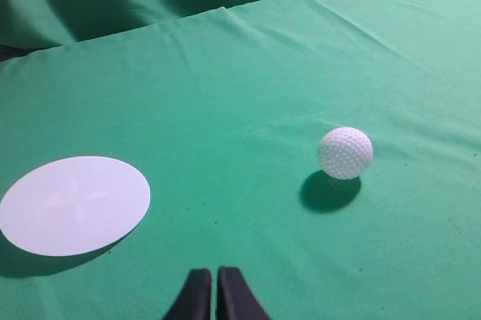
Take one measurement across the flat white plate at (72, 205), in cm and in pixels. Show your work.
Real span ~ 11.9 cm
Opposite edges: (0, 229), (148, 182)
Apparent span = sqrt((148 - 0)**2 + (229 - 182)**2) = 155 px
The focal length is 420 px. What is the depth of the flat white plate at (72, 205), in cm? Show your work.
Depth = focal length * real span / apparent span = 420 * 11.9 / 155 = 32.2 cm
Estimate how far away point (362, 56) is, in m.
0.49
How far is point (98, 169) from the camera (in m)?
0.38
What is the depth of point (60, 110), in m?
0.49
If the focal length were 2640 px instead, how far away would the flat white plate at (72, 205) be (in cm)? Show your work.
Depth = focal length * real span / apparent span = 2640 * 11.9 / 155 = 202.7 cm
